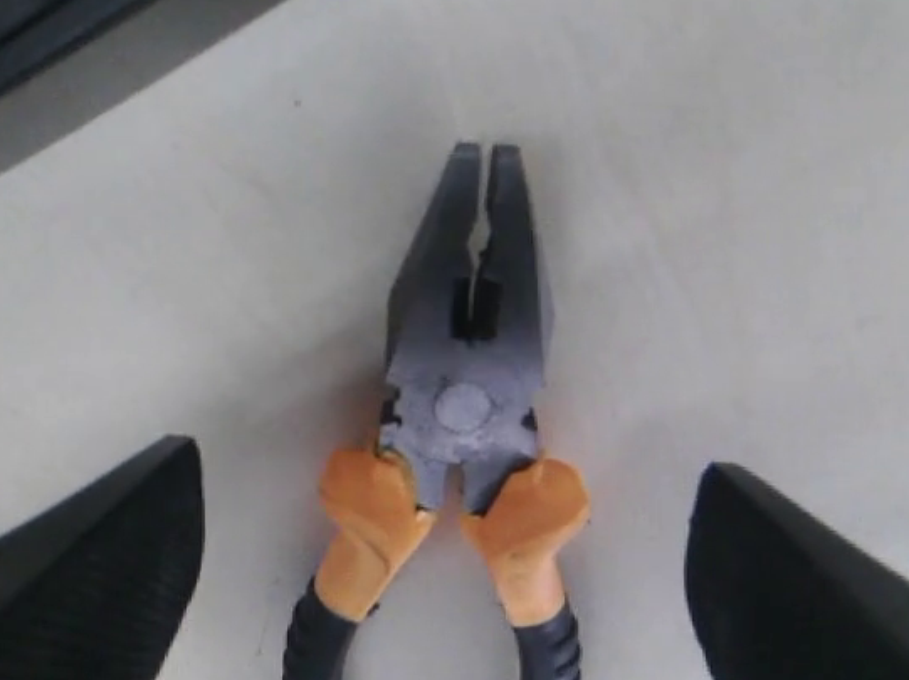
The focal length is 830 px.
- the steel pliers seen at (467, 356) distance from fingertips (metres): 0.027
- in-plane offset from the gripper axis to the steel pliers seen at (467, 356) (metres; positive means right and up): 0.004, 0.021
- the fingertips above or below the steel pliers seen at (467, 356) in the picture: below
